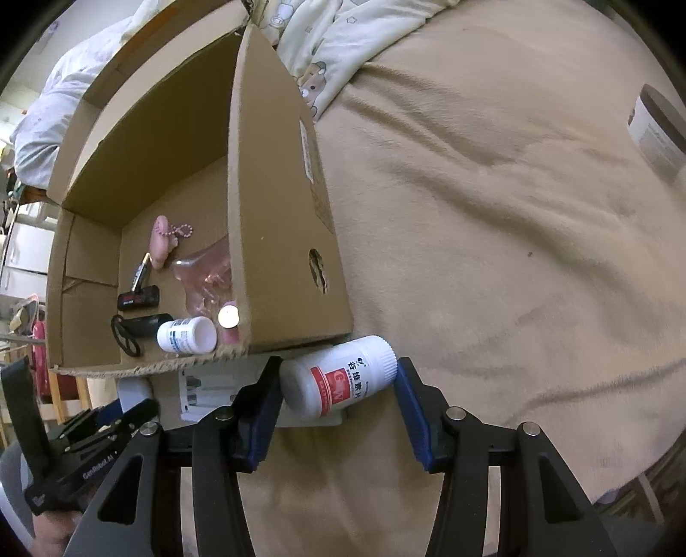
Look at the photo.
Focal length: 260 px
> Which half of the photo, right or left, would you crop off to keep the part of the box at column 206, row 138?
right
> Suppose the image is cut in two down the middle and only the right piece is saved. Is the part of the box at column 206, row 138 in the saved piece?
no
